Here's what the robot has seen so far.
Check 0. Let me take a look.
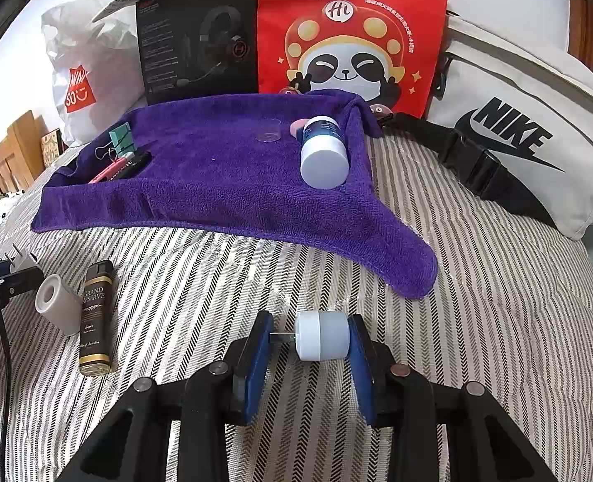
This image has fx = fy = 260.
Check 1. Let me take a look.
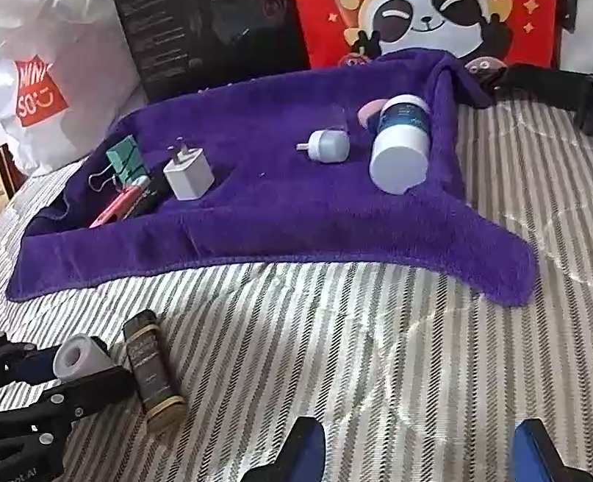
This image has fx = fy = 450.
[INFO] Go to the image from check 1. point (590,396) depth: 144 mm
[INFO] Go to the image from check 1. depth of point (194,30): 439 mm
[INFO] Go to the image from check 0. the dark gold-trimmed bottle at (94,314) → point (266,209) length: 124 mm
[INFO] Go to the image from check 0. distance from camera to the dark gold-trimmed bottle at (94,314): 113 mm
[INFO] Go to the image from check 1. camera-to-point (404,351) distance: 191 mm
